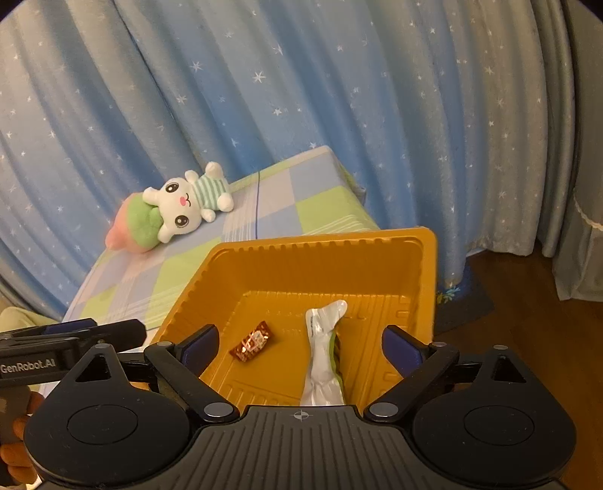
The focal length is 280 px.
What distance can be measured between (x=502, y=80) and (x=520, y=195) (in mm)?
449

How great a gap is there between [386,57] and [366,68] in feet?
0.214

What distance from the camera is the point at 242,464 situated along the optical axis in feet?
0.135

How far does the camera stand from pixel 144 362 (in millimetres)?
80

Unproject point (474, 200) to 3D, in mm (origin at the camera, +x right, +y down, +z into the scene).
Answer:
(681, -237, 931)

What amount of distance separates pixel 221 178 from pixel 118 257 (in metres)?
0.400

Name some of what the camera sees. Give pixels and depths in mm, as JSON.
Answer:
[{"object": "orange plastic tray", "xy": [428, 264], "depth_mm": 211}, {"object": "small red-brown wrapped candy", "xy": [251, 342], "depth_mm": 292}, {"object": "long silvery-white packet", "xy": [323, 355], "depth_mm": 245}, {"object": "table", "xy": [321, 204], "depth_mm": 455}]

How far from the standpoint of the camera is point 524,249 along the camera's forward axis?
0.959m

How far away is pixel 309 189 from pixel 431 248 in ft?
1.074

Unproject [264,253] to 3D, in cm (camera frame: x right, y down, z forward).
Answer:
(-4.0, -0.9, 32.7)

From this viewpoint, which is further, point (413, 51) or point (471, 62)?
point (471, 62)

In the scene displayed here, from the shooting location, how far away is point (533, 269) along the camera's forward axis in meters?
0.932

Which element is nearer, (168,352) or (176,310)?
(168,352)

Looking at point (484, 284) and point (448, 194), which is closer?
point (448, 194)

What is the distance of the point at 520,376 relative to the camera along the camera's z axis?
0.061 metres

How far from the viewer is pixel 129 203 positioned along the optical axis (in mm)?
555

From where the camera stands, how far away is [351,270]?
0.288 meters

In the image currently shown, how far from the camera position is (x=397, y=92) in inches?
25.19
